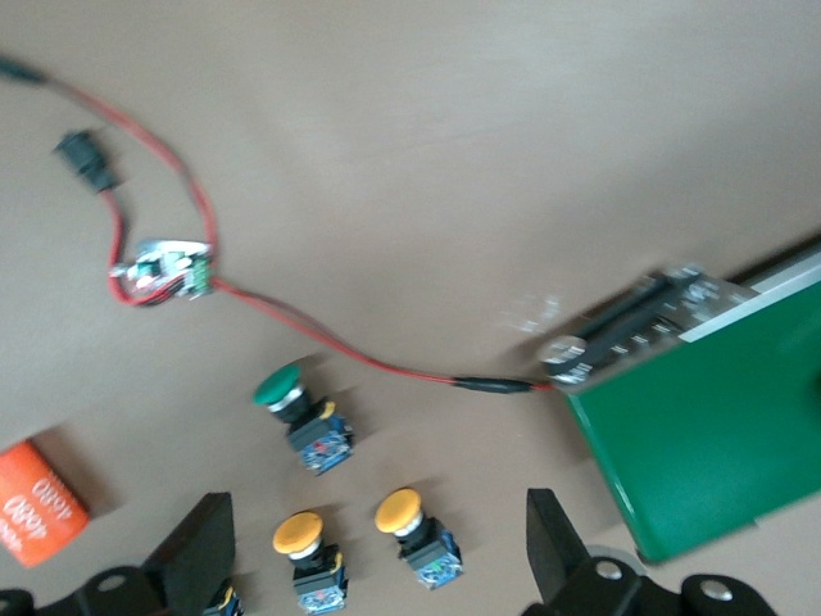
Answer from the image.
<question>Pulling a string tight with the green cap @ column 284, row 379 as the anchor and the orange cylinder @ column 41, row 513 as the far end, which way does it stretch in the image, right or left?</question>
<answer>left</answer>
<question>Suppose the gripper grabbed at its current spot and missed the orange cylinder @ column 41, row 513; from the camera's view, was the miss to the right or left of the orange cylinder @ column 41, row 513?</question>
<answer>right</answer>
